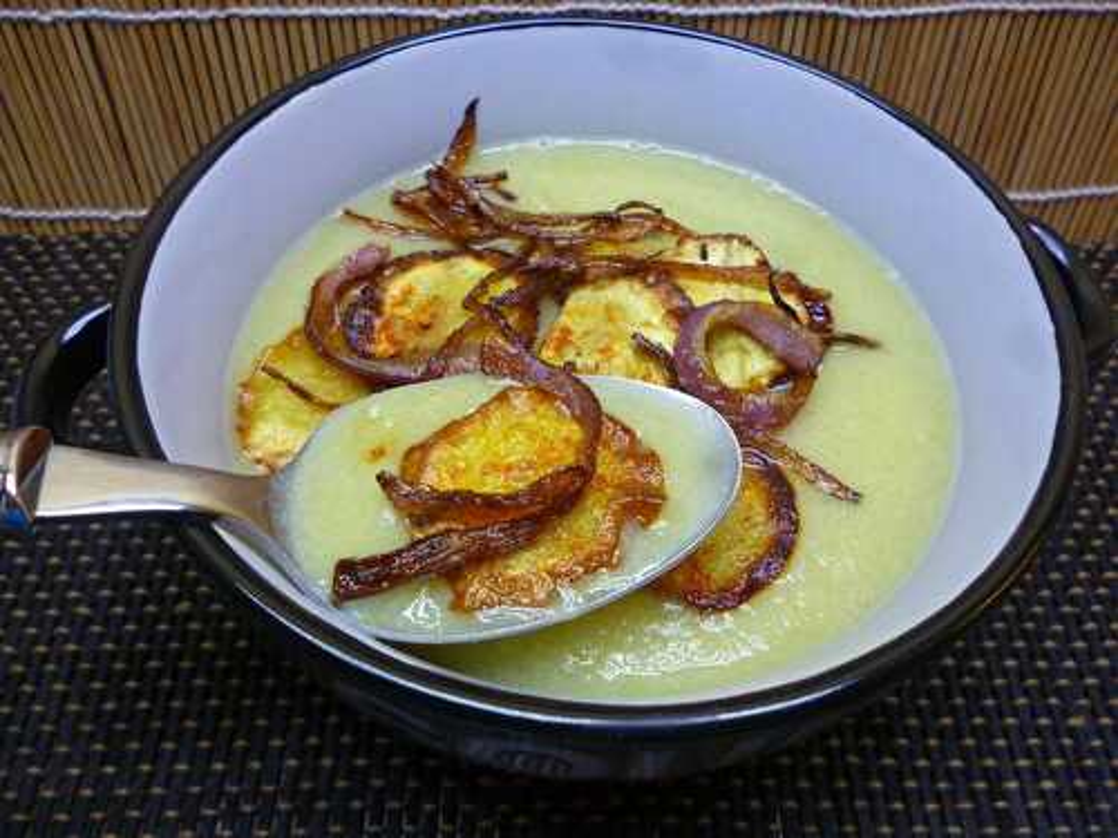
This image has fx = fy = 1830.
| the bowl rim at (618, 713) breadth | 12.6 centimeters |
